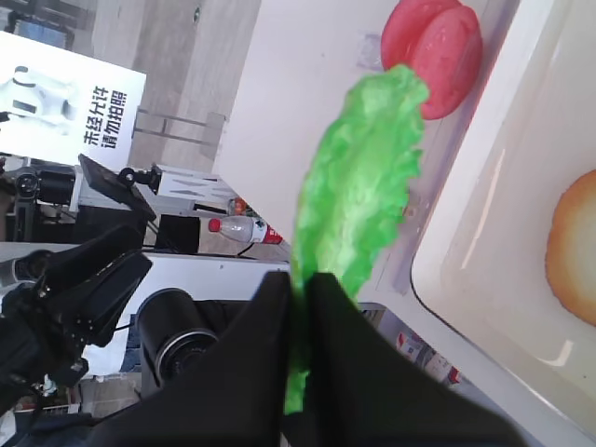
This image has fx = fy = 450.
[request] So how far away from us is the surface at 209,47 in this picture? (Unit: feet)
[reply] 11.2 ft
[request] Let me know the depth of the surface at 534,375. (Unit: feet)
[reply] 0.9 ft
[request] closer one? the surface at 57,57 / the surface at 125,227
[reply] The surface at 125,227
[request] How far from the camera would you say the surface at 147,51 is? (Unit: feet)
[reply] 13.1 ft
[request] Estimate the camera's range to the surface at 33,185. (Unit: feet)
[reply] 4.6 ft
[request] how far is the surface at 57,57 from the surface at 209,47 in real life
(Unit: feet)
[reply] 3.8 ft
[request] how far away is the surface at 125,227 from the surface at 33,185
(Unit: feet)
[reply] 4.0 ft
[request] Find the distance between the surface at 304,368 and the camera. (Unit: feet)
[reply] 0.4 ft
